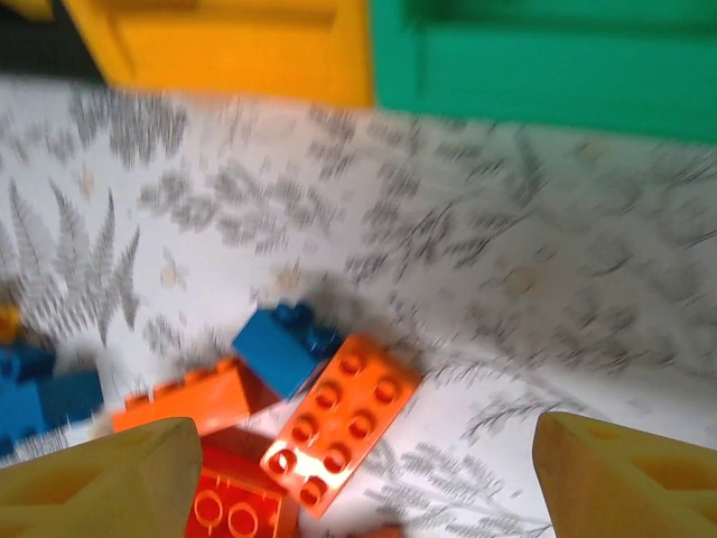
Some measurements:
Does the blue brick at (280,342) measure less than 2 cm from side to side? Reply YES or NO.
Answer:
NO.
